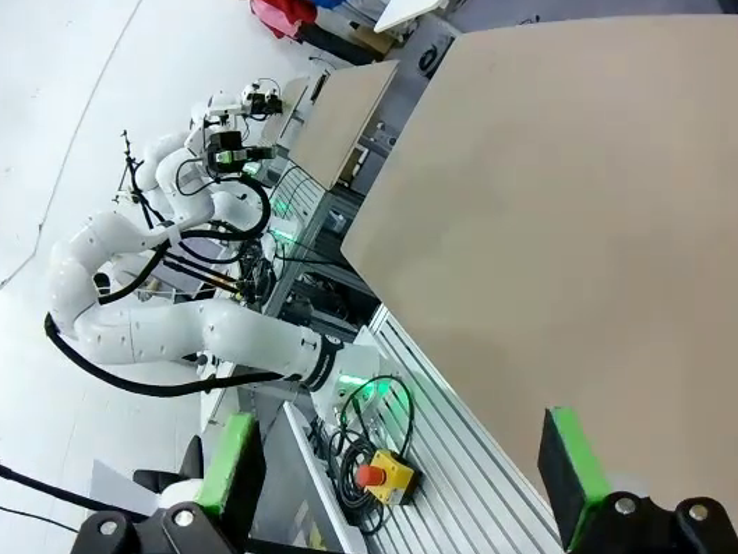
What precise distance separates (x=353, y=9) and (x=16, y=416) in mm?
4654

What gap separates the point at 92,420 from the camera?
322.2 cm

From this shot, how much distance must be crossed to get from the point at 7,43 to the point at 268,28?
2.737 m

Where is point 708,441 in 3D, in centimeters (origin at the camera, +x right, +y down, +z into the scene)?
(28.1, 13.6, 33.9)

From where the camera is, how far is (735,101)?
41.6 centimetres

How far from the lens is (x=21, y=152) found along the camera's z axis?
12.975 ft

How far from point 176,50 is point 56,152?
61.03 inches

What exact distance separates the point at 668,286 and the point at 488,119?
0.512m

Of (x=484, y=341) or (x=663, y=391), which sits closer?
(x=663, y=391)

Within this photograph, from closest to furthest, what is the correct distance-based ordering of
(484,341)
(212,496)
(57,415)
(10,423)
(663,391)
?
(212,496)
(663,391)
(484,341)
(10,423)
(57,415)

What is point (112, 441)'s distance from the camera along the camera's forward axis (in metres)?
3.161

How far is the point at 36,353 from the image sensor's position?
3.486 meters

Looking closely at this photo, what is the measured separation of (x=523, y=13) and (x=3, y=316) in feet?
15.226

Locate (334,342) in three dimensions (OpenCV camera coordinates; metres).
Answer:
(-0.074, 0.139, 1.069)

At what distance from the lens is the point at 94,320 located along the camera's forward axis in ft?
2.458

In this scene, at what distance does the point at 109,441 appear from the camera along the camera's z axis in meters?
3.130

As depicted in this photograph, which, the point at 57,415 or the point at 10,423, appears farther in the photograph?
the point at 57,415

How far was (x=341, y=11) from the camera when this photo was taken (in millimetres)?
4707

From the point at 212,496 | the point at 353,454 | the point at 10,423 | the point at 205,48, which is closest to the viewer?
the point at 212,496

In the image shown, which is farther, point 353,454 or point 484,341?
point 353,454

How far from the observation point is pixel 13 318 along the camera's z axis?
366.9 cm

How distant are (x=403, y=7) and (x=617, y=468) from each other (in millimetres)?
1727

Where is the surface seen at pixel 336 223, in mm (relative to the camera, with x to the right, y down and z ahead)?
(-138, -228, 2163)
